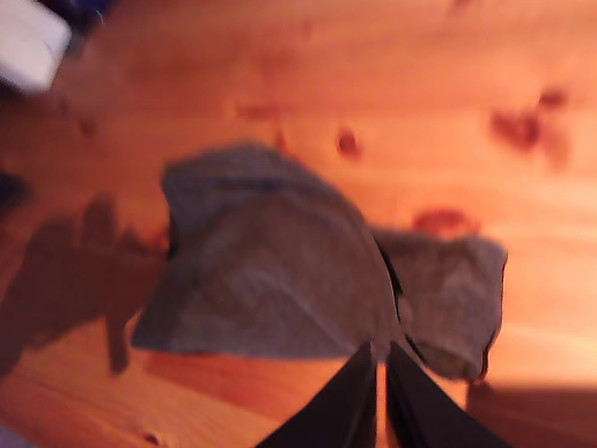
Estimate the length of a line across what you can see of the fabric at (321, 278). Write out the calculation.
Actual size ≈ 12.3 cm
Edges: (314, 356), (330, 187)
Size in pixels = √((330 - 314)² + (356 - 187)²) = 170 px
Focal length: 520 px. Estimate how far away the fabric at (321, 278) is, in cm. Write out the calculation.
Depth = focal length · actual size / size in pixels = 520 · 12.3 / 170 = 37.6 cm
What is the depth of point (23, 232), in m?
0.59
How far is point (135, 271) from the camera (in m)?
0.47
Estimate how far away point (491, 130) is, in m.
0.36
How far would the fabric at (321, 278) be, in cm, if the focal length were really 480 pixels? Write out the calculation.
Depth = focal length · actual size / size in pixels = 480 · 12.3 / 170 = 34.7 cm
